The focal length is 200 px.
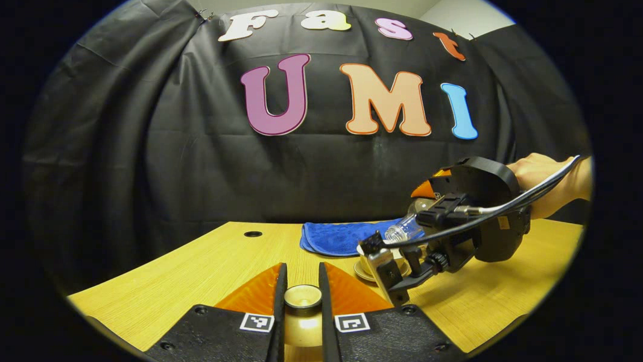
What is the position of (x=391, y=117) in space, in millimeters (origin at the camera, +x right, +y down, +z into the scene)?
(253, -254, 620)

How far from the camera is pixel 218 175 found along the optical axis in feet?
1.940

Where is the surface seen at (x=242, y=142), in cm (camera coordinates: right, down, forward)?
(-26.2, -15.0, 59.7)

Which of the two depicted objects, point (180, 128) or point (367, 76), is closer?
point (180, 128)

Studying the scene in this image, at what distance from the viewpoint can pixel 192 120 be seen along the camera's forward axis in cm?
54.8

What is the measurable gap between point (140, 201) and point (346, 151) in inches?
28.62

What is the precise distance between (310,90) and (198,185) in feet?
1.778

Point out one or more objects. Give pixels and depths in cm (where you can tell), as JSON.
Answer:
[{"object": "bottle", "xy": [399, 233]}, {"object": "wooden table", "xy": [190, 273], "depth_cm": 22.8}, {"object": "golden teacup lid", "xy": [302, 297]}, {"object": "folded blue cloth", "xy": [334, 238], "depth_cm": 40.7}]

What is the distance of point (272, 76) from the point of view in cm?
58.6

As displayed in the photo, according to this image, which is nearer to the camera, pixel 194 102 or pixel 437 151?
pixel 194 102

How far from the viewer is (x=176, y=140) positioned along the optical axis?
0.511 metres

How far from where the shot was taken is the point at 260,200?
0.615 m

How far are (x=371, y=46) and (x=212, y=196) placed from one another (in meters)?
0.940

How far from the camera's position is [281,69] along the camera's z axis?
1.734 feet

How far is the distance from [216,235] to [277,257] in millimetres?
226

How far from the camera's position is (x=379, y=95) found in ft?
2.003

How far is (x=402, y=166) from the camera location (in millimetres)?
637

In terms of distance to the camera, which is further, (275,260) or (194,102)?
(194,102)
